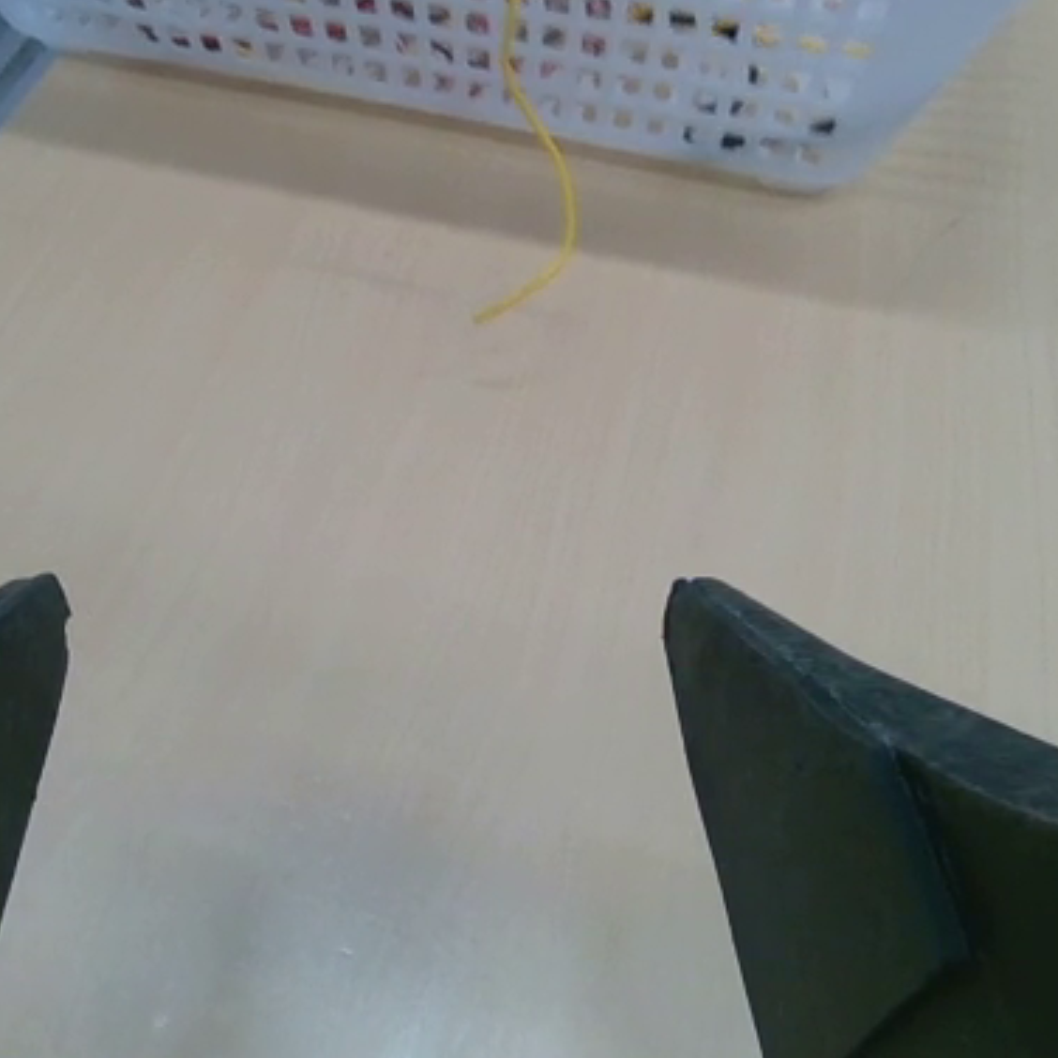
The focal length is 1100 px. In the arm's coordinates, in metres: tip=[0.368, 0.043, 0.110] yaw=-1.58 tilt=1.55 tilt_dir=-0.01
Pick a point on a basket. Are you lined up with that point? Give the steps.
Basket: pixel (713, 43)
Going straight down, the gripper lands at: (381, 835)
Offset right in the image ≈ 0.082 m
Offset up in the image ≈ 0.175 m
Image right, in the arm's axes = (cos(yaw), sin(yaw)) = (cos(-1.58), sin(-1.58)) = (-0.009, -1.000)
Image up, in the arm's axes = (-sin(yaw), cos(yaw)) = (1.000, -0.009)
Move = offset right × image right + offset up × image up = 0.082 × (-0.009, -1.000) + 0.175 × (1.000, -0.009) = (0.174, -0.084) m
Target = tip + move = (0.368, 0.043) + (0.174, -0.084) = (0.542, -0.041) m
Length of the move = √(0.174² + (-0.084)²) = 0.193 m
Lined up (within 0.02 m)? 0.193 ≥ 0.02, so no
